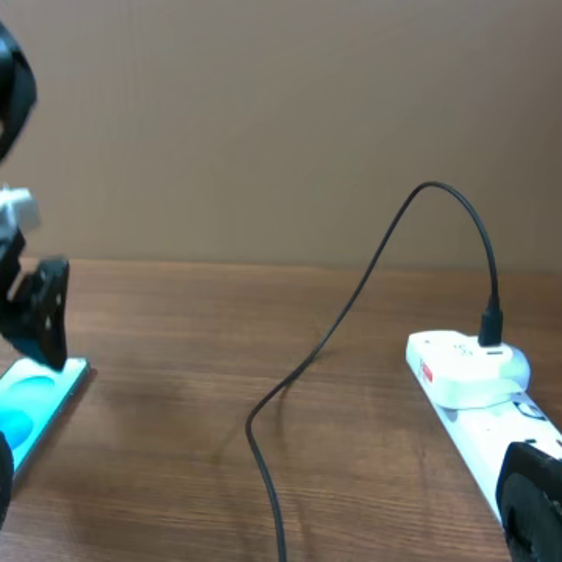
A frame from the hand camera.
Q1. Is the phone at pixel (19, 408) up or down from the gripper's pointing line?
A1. You'd move down.

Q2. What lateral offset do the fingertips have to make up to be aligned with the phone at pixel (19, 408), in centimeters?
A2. 18.4 cm to the left, approximately.

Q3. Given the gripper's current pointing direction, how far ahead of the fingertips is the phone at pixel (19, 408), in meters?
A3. The phone at pixel (19, 408) is 0.239 m ahead.

